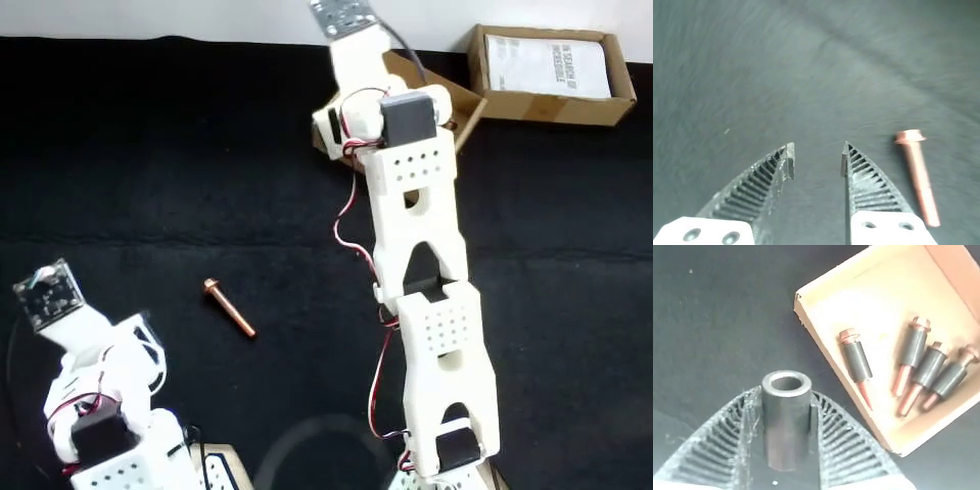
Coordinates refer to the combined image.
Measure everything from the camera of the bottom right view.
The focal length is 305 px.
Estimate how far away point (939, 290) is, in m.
0.309
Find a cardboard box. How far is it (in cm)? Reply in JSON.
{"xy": [877, 294], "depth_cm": 30.3}
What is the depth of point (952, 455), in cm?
28.4
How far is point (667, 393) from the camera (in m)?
0.280
